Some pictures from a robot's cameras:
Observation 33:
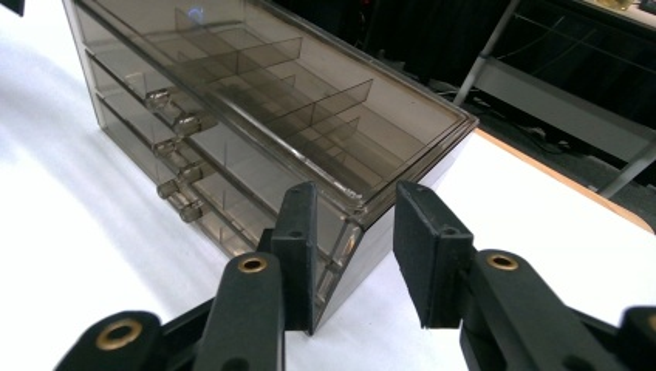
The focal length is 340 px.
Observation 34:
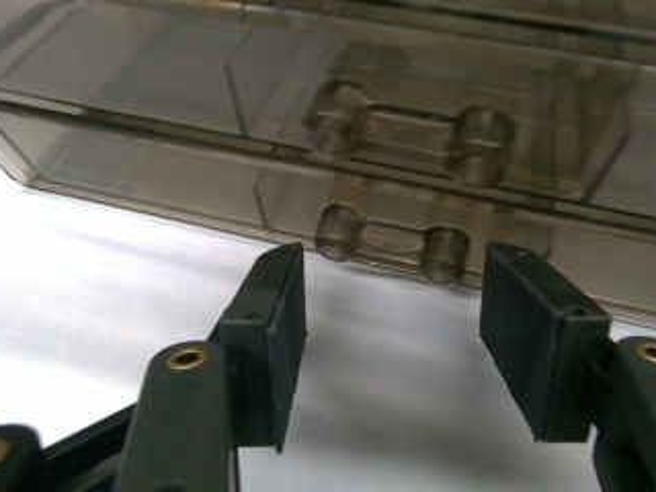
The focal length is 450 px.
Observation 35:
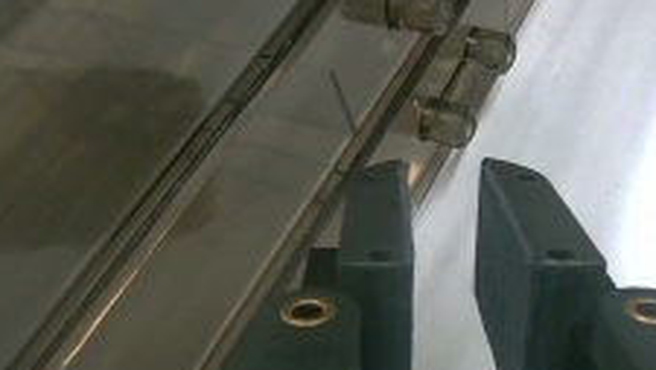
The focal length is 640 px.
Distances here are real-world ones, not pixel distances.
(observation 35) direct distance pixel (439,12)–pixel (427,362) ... 7.3 cm
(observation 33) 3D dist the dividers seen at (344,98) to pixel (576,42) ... 175.8 cm
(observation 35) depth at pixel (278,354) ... 6.2 cm
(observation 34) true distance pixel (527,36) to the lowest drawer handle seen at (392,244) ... 5.3 cm
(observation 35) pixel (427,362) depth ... 13.6 cm
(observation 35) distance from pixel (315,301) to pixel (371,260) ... 0.9 cm
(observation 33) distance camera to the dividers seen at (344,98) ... 23.1 cm
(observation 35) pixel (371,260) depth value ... 7.4 cm
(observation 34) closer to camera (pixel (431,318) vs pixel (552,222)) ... pixel (552,222)
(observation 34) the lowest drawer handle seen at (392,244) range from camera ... 10.4 cm
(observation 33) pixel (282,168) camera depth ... 14.1 cm
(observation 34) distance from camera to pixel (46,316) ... 11.9 cm
